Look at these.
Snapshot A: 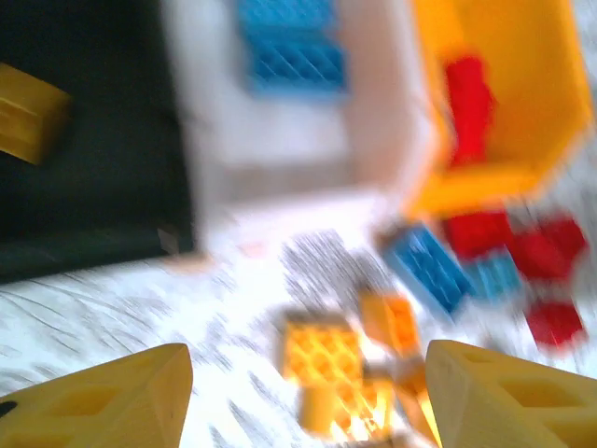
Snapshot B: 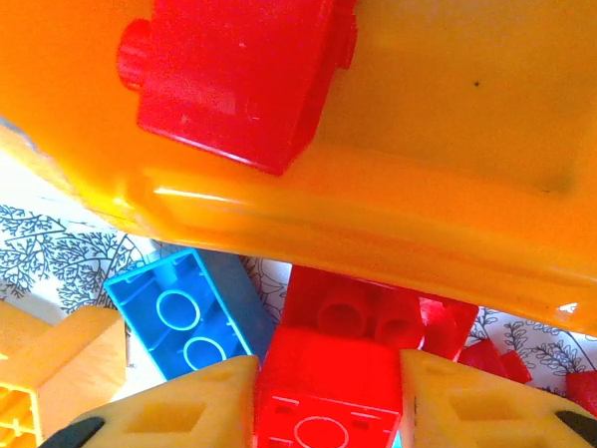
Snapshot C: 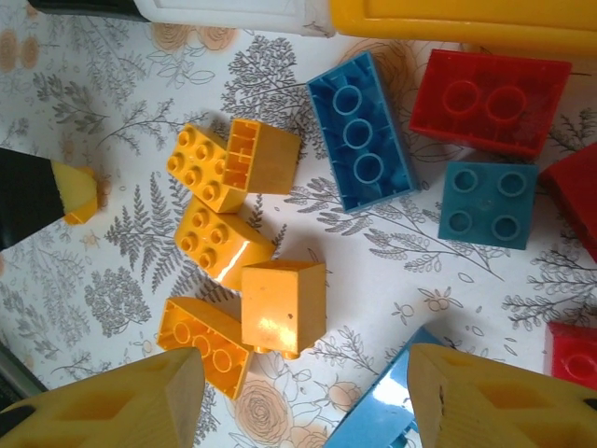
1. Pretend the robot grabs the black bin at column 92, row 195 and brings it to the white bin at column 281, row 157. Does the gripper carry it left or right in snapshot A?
Right.
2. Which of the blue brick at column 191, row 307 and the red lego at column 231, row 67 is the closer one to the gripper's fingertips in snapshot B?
The blue brick.
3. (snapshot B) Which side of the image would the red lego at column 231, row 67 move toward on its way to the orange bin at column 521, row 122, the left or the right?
Right.
